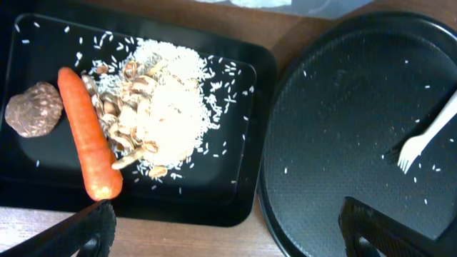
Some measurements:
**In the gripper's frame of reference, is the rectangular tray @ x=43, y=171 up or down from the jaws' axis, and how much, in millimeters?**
Move the gripper 70 millimeters down.

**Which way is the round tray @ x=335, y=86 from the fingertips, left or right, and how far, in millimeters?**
Maybe 135 millimeters to the right.

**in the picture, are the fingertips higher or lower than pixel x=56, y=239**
The fingertips are higher in the picture.

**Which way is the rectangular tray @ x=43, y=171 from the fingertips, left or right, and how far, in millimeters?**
Maybe 189 millimeters to the left.

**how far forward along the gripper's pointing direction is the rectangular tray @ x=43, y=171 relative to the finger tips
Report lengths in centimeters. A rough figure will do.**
Approximately 12 centimeters.

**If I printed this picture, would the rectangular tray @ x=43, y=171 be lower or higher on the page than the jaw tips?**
The rectangular tray @ x=43, y=171 is higher in the picture.

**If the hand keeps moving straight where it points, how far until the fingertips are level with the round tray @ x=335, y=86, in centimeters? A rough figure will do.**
Around 21 centimeters forward.

